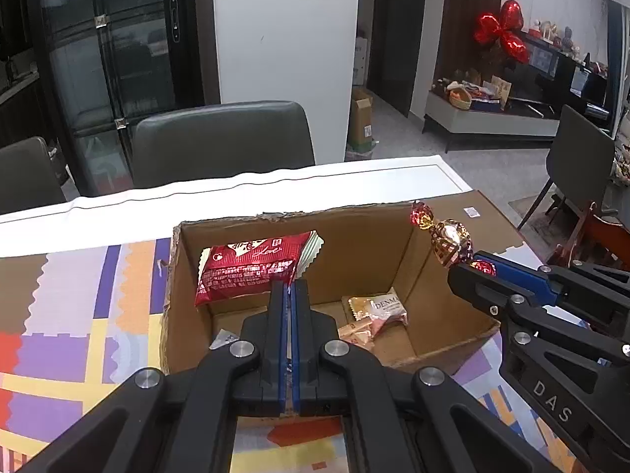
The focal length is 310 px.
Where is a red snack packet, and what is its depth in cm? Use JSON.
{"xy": [252, 271], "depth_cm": 13.1}
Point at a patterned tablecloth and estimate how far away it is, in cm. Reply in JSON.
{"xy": [42, 321], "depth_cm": 31.5}
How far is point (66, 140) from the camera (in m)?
1.212
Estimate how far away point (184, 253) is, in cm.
25.8
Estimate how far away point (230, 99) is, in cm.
123.0
